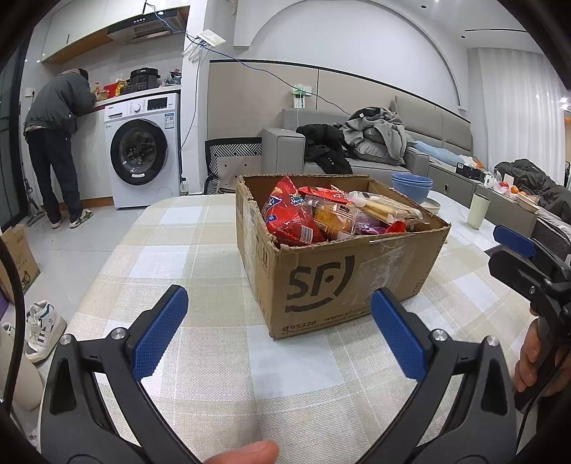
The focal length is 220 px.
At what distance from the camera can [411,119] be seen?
2571 millimetres

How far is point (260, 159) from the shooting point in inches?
102.66

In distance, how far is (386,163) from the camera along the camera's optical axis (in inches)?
86.31

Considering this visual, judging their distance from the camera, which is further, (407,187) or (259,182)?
(407,187)

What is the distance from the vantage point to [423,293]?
28.8 centimetres

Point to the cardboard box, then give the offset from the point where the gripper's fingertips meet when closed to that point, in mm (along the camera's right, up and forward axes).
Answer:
(343, 257), offset (55, 8, 50)

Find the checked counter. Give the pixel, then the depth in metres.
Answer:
(171, 257), 0.361 metres

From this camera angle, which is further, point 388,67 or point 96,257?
point 388,67

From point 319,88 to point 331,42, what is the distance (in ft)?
2.389

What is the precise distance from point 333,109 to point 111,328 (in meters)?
3.002

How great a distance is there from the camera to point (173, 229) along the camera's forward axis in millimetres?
450

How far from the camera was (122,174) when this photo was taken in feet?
5.492

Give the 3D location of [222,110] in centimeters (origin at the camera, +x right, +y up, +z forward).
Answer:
(-67.3, 137.7, 231.2)

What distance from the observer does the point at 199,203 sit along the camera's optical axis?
0.589 m

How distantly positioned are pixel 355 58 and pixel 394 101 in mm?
856

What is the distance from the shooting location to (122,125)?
58.11 inches

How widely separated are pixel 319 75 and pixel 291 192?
9.198 feet

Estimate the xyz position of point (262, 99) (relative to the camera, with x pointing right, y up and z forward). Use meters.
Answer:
(-0.201, 1.526, 2.333)

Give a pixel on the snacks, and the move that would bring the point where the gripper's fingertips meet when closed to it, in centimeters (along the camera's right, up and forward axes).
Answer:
(321, 218), offset (4.9, 4.3, 12.1)

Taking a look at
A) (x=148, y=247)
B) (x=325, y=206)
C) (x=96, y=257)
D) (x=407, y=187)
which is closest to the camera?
(x=325, y=206)
